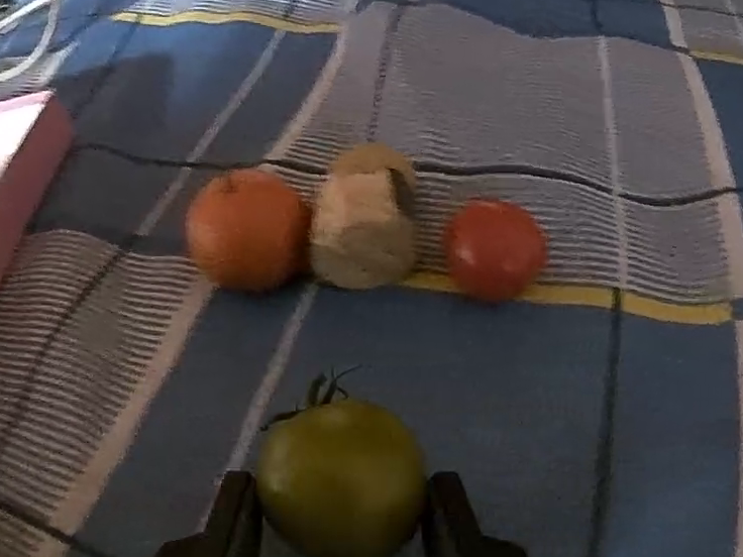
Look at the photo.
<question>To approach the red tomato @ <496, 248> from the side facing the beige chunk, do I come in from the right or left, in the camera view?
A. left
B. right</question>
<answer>A.</answer>
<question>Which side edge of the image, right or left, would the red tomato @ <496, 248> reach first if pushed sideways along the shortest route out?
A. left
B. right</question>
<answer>B.</answer>
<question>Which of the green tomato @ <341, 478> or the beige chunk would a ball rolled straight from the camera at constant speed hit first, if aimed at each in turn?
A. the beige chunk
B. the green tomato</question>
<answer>B.</answer>
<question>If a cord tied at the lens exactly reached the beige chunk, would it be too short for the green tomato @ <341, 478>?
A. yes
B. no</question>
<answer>B.</answer>
